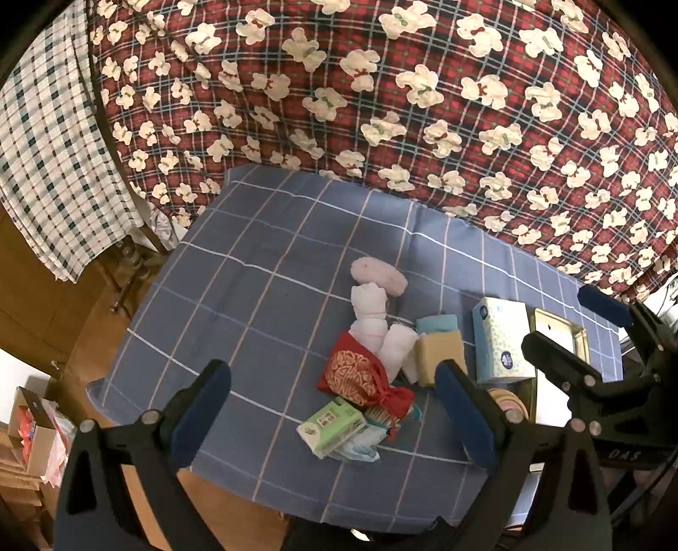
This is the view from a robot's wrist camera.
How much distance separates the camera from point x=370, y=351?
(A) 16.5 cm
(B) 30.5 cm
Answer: (B) 30.5 cm
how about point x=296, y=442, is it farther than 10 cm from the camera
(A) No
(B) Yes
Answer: (B) Yes
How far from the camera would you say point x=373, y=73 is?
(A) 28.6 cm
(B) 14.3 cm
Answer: (A) 28.6 cm
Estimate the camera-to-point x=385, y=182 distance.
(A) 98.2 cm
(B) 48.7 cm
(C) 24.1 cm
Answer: (B) 48.7 cm
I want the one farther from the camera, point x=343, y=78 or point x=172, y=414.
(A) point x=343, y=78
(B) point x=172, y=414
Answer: (A) point x=343, y=78
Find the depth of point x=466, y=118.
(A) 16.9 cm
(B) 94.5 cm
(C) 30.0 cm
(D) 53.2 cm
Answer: (C) 30.0 cm
